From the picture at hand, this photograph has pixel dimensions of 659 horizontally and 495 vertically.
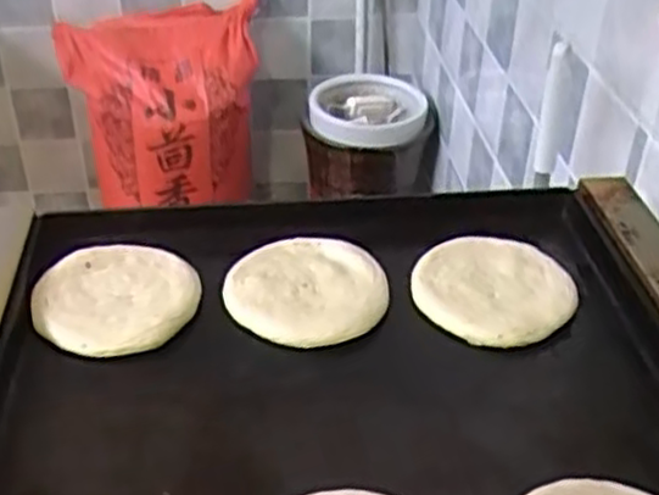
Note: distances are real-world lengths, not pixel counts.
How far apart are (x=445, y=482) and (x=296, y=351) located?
167 mm

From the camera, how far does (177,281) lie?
2.243ft

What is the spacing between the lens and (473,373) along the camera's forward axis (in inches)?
24.91

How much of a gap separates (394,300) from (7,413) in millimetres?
306

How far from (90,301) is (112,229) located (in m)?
0.087

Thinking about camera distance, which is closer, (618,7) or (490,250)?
(490,250)

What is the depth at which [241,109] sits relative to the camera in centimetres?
183.3

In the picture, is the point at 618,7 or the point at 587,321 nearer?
the point at 587,321

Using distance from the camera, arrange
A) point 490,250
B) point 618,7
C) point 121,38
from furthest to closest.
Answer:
point 121,38 → point 618,7 → point 490,250

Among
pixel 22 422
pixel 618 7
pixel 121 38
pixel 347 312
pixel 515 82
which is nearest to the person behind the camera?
pixel 22 422

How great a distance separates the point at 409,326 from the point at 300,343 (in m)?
0.089

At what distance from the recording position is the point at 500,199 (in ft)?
2.604

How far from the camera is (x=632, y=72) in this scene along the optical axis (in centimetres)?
100.6

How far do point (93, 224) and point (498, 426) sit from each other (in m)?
0.376

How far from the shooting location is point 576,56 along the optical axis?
1111 millimetres

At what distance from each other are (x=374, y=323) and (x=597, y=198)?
25.4cm

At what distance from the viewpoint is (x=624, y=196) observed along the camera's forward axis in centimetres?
77.4

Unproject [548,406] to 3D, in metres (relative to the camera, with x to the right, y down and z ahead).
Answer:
(0.156, 0.113, 0.615)

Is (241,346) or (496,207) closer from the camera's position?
(241,346)

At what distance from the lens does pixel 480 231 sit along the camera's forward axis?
2.512ft

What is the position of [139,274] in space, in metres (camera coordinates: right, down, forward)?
(-0.155, 0.022, 0.691)

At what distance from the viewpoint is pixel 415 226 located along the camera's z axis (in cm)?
78.3

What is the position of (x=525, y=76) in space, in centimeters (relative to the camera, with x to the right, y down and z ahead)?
(32.0, -28.0, 143.0)
